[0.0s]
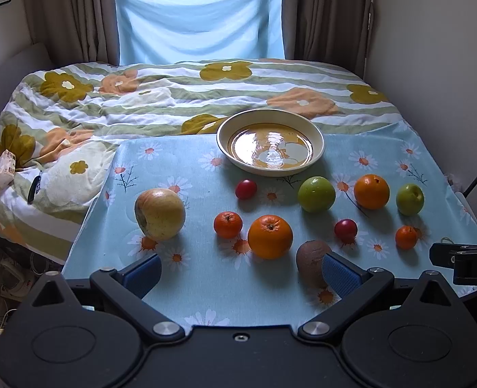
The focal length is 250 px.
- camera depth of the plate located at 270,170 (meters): 0.386
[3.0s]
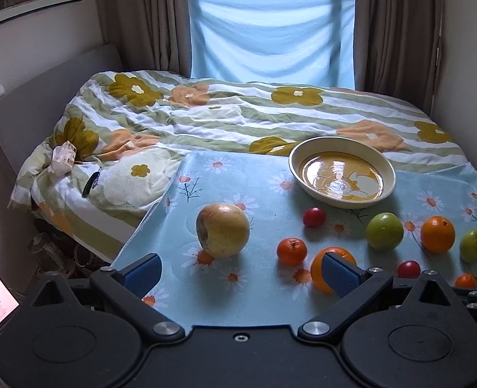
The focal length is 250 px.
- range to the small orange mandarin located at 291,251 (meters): 0.302
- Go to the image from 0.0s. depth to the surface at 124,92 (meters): 1.110
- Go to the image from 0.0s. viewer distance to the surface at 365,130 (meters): 0.810
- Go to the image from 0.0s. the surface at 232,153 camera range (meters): 0.454
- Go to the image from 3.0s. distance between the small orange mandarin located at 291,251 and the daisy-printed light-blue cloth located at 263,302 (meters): 0.072
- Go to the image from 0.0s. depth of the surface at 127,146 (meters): 0.490
